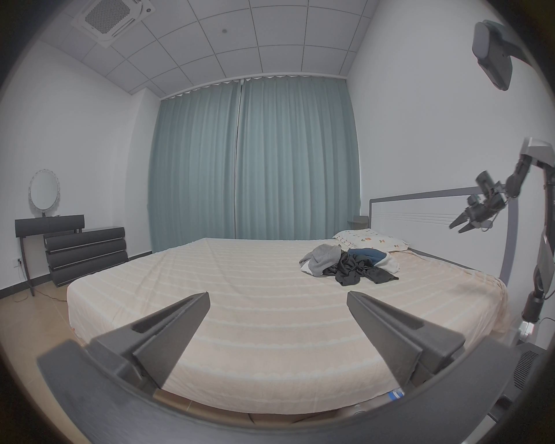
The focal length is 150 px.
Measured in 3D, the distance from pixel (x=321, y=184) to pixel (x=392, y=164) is 3 feet.
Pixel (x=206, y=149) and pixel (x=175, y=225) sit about 4 feet from each other.
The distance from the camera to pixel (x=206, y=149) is 6 feet.
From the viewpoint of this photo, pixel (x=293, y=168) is 6 feet away.
